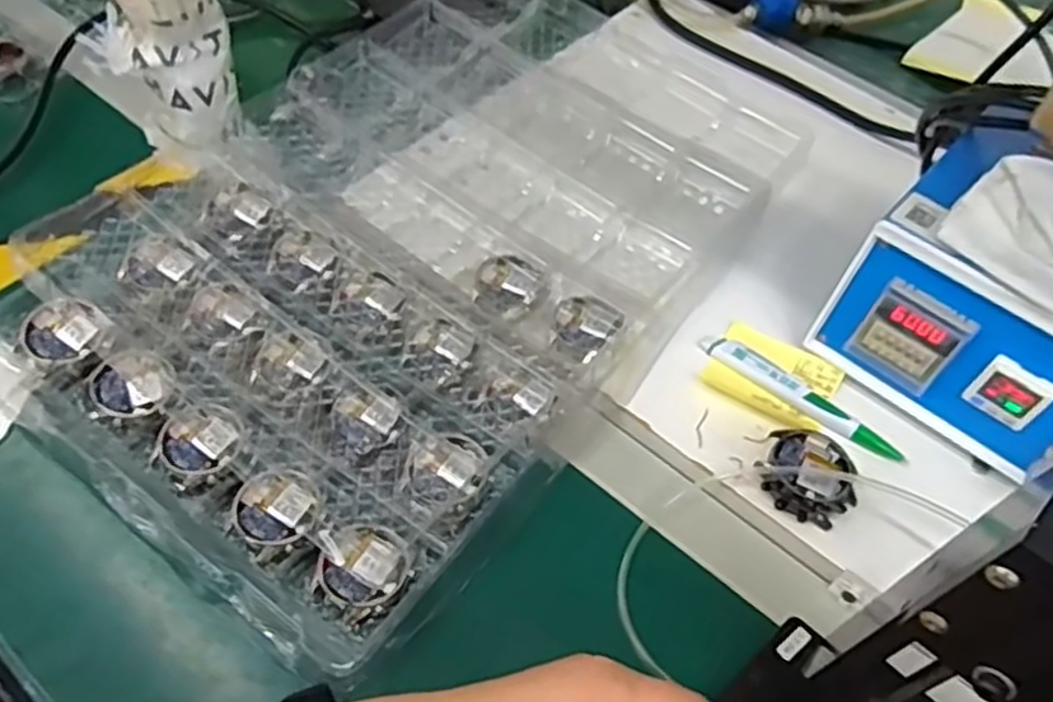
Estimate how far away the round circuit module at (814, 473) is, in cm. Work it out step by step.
Edges: (805, 429), (805, 523)
Actual span across the view ≈ 5.3 cm
Span in the image = 523 - 429 = 94 px
Focal length ≈ 800 px
Distance from the camera = focal length · actual span / span in the image = 800 · 5.3 / 94 = 45.1 cm
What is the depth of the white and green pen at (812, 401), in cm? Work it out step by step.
Edges: (709, 339), (903, 463)
Actual span across the view ≈ 14.0 cm
Span in the image = √((903 - 709)² + (463 - 339)²) = 230 px
Distance from the camera = focal length · actual span / span in the image = 800 · 14.0 / 230 = 48.7 cm
